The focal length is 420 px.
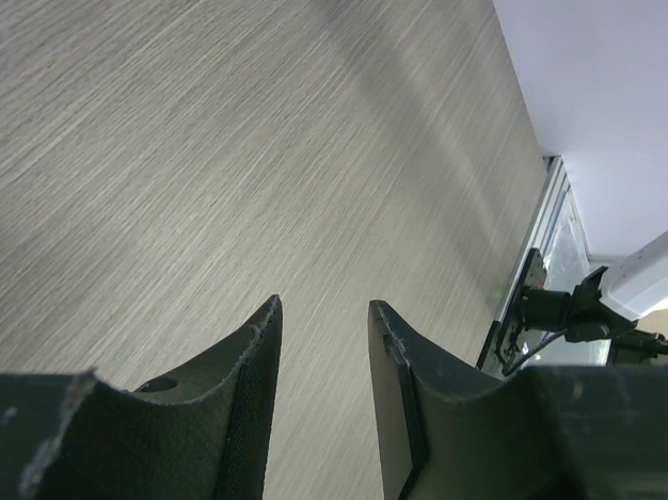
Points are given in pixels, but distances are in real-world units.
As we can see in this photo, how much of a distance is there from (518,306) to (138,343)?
53.4 cm

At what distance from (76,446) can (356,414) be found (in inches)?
15.02

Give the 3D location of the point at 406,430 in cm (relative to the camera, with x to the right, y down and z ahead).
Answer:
(1.3, 3.3, 7.5)

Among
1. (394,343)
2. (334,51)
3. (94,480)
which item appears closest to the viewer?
(94,480)

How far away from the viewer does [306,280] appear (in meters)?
0.340

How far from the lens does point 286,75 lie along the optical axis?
323mm

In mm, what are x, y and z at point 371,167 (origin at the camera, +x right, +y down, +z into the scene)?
(36, -77, 396)

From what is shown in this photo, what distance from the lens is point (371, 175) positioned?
396 millimetres

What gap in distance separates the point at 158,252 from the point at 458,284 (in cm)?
36.8

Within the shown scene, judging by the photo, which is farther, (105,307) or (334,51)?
(334,51)

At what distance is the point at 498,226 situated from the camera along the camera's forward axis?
1.938ft

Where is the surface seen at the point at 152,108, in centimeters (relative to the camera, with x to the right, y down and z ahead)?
(-11.0, -8.6, 25.2)

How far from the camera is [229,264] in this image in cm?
29.1

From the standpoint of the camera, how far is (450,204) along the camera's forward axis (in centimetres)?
49.6

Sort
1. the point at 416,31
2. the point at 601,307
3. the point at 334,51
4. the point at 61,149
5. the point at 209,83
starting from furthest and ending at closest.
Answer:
the point at 601,307, the point at 416,31, the point at 334,51, the point at 209,83, the point at 61,149

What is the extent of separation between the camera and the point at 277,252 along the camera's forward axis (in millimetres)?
320

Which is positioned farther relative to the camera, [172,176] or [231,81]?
[231,81]

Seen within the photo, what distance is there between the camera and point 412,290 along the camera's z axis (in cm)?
44.4

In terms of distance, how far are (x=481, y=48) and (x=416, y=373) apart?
575 millimetres

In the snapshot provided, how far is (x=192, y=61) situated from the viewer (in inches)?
10.63

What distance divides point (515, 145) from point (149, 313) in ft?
1.878

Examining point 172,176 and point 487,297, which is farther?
point 487,297

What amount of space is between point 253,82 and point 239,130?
0.038 meters
